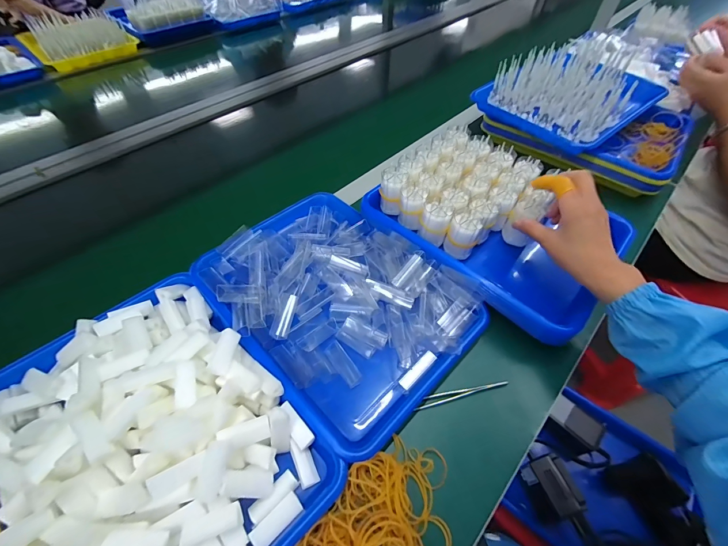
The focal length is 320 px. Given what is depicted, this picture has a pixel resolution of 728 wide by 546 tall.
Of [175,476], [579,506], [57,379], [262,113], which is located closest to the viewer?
[175,476]

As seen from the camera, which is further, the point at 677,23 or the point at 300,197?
the point at 300,197

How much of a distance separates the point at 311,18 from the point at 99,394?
156.8cm

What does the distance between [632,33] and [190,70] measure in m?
1.445

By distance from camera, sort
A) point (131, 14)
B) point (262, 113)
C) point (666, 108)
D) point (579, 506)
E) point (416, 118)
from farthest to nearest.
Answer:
point (262, 113) → point (416, 118) → point (131, 14) → point (666, 108) → point (579, 506)

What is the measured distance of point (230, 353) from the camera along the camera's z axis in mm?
334

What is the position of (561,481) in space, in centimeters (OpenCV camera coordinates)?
(29.4, 31.0, 48.0)

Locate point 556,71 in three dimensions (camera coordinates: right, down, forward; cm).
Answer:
(38.7, -40.7, 65.0)

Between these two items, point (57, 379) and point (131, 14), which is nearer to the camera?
point (57, 379)

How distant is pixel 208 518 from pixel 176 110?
1.845 m

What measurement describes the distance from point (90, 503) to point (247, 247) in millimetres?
300

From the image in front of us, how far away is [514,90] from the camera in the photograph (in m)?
0.613

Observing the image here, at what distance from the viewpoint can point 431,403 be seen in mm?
362

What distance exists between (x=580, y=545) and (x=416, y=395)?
1.272 ft

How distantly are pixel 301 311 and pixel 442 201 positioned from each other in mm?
236

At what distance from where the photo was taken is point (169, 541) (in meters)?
0.259

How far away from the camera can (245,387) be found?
12.54 inches

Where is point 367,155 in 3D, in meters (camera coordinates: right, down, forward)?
(0.018, -0.656, 1.804)

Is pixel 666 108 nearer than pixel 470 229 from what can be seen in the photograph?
No

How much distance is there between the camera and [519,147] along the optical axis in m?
0.644

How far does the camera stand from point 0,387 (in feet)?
1.104

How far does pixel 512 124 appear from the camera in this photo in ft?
2.015

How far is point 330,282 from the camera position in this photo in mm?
434
